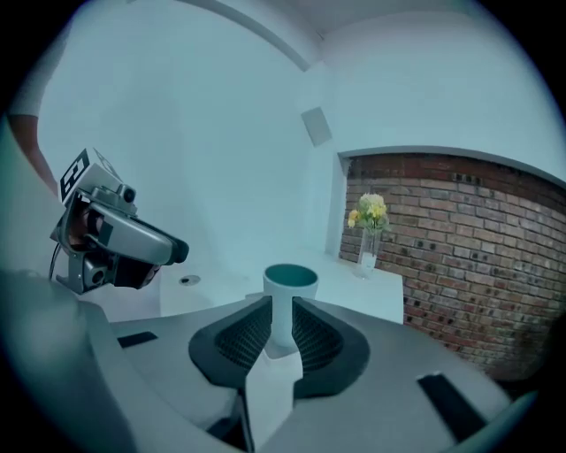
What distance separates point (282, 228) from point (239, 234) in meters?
0.256

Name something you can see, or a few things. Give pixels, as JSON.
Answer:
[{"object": "cup", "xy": [290, 284]}]

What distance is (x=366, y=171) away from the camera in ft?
2.479

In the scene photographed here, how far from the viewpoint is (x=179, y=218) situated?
1.310 feet

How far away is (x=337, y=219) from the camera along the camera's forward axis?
0.853m

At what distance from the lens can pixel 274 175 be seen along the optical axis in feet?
2.125

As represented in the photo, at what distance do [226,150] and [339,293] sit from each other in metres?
0.655

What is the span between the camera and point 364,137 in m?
0.625

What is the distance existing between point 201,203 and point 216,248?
0.619 feet

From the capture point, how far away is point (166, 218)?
1.211 ft

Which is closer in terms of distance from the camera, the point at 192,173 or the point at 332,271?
the point at 192,173

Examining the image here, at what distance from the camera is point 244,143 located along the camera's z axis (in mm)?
508

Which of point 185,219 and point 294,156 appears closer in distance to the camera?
point 185,219

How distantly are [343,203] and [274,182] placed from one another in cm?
51.7

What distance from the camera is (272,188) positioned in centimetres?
65.4

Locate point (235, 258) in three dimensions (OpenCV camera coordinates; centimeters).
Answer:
(-21.3, 13.6, 57.4)

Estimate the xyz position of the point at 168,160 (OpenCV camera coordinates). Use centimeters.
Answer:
(-38.5, -22.9, 33.6)

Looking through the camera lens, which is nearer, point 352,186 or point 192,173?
point 192,173
